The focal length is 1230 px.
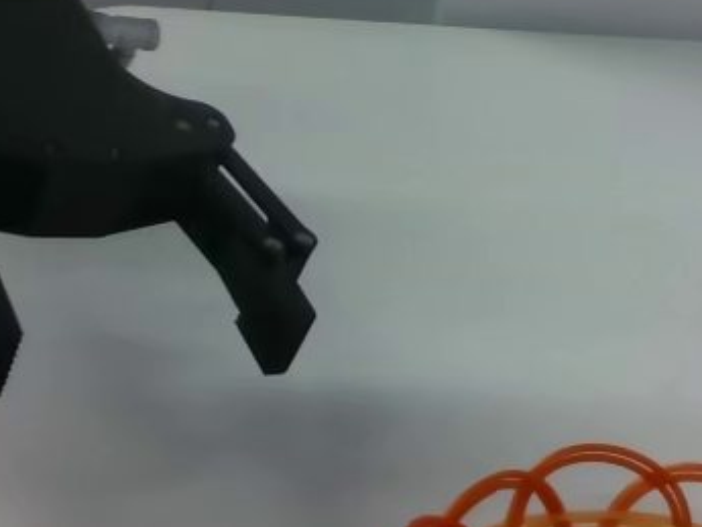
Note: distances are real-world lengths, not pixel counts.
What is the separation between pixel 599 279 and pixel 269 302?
0.209 m

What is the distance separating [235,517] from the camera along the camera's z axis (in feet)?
1.091

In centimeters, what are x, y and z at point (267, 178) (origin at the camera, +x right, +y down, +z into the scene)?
(-3.5, -3.6, 51.4)

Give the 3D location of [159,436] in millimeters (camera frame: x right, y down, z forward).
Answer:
(-56, 50, 361)

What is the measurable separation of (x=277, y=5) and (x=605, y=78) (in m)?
0.258

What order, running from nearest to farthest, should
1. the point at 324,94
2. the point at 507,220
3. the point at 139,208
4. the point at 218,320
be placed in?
the point at 139,208
the point at 218,320
the point at 507,220
the point at 324,94

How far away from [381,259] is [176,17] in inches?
11.13

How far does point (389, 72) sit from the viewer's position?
630 millimetres

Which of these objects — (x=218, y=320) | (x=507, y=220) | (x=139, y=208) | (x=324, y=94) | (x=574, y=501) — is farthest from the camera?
(x=324, y=94)

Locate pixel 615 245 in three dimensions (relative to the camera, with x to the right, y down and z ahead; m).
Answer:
(0.103, -0.007, 0.479)

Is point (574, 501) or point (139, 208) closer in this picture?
point (139, 208)

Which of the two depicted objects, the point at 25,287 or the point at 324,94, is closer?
the point at 25,287

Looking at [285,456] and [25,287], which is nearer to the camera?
[285,456]

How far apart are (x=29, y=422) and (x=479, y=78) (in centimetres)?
34.0

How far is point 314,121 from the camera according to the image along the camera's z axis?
1.866 feet

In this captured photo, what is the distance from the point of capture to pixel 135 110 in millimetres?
272

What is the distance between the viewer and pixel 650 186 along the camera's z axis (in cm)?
52.7

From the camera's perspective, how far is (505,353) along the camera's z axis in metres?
0.409

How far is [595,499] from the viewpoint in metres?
0.344

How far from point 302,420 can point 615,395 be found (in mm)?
101

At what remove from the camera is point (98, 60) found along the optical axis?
11.10 inches

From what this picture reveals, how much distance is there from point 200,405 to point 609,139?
275 mm

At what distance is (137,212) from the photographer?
0.273 meters
